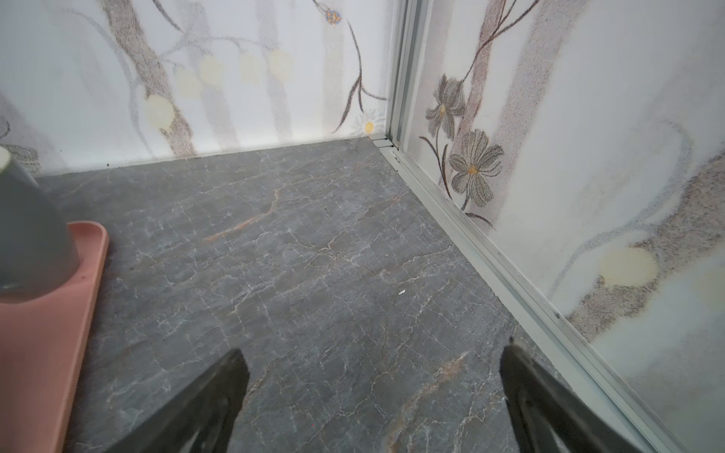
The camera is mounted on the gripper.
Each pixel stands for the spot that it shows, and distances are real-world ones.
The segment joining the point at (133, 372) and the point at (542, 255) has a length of 410mm.
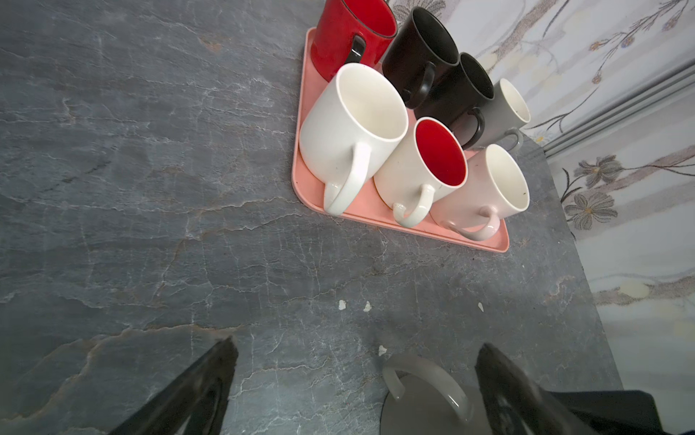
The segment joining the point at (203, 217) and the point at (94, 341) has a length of 94mm.
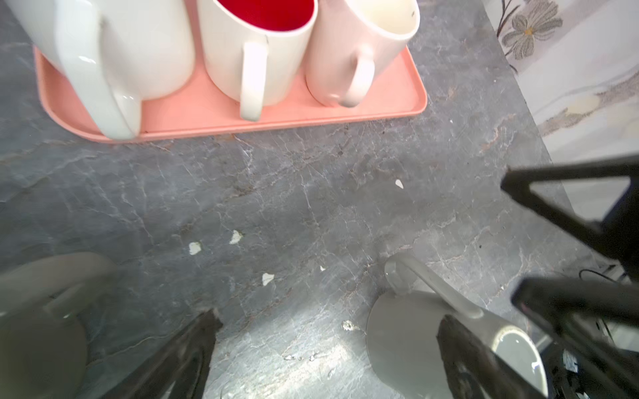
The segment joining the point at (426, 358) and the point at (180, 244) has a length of 189mm.
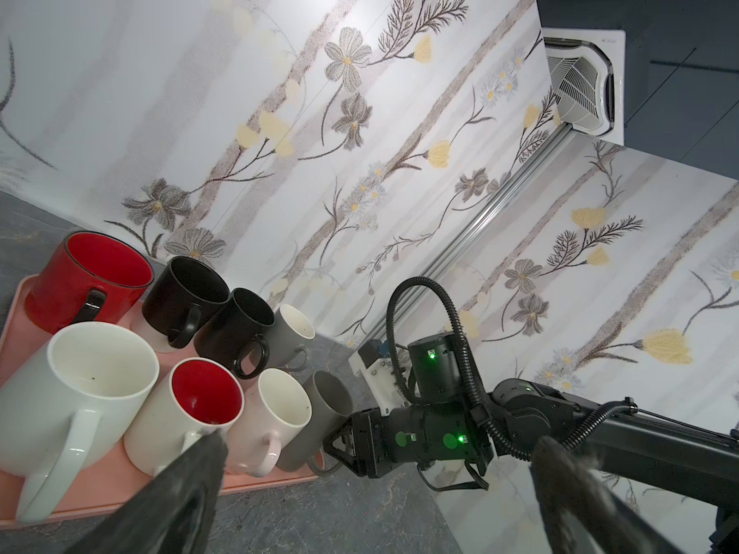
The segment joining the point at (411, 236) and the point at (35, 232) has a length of 769mm.
